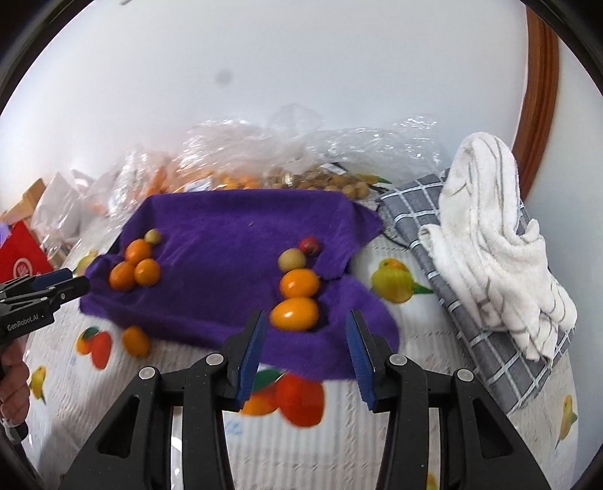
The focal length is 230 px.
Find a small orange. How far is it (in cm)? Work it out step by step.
Location: (300, 283)
Endpoints: (280, 283), (319, 282)
Size in pixels = √((319 - 280)² + (283 - 282)²) = 39 px
Actual size ≈ 3.8 cm
Distance from the camera = focal length × actual size / size in pixels = 230 × 3.8 / 39 = 22.4 cm
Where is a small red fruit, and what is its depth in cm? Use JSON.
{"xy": [308, 245], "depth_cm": 25.7}
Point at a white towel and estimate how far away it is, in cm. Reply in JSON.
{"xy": [497, 271], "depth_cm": 17.1}
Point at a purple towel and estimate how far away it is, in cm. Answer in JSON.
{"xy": [221, 247], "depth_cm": 28.2}
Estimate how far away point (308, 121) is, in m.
0.298
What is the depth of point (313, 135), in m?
0.302
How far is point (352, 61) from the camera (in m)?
0.267
